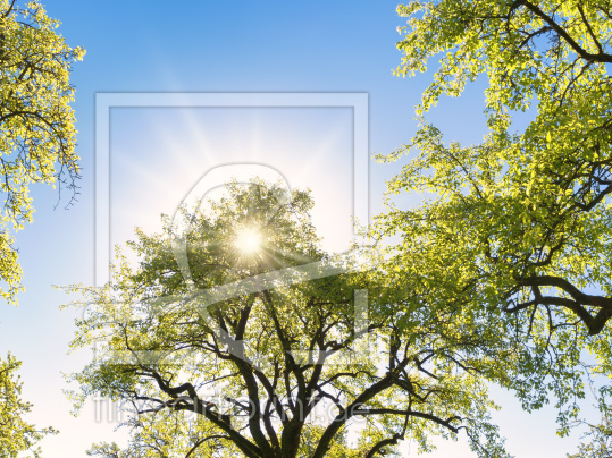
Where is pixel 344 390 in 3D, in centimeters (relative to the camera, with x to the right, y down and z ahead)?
(120, 548, 2069)

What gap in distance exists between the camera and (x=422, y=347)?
1814cm

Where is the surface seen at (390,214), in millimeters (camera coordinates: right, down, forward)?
(2332, -363, 18340)

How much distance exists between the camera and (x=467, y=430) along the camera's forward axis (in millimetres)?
18733

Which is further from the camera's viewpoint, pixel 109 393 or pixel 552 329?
pixel 109 393

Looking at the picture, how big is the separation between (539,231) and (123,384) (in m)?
12.8

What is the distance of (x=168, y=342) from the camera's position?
19187 mm

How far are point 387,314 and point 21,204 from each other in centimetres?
964

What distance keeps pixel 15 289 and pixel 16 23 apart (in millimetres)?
6561

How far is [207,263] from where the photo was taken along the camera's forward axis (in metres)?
17.9

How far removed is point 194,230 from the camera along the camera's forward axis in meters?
18.7

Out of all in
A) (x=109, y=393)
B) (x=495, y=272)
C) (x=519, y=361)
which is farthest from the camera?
(x=109, y=393)

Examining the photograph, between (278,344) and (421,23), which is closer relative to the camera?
(421,23)

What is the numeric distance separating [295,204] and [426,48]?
7557 mm

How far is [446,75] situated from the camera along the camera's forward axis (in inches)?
538

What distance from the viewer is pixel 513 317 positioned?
43.2 feet

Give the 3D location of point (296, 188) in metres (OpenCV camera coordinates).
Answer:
(-0.38, -1.21, 19.29)

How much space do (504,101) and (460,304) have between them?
169 inches

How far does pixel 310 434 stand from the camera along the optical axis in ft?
76.7

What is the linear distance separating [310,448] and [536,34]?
55.3ft

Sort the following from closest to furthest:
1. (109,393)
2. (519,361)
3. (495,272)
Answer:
(495,272)
(519,361)
(109,393)

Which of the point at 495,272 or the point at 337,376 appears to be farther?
the point at 337,376

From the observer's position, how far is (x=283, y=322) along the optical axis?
19.6 metres
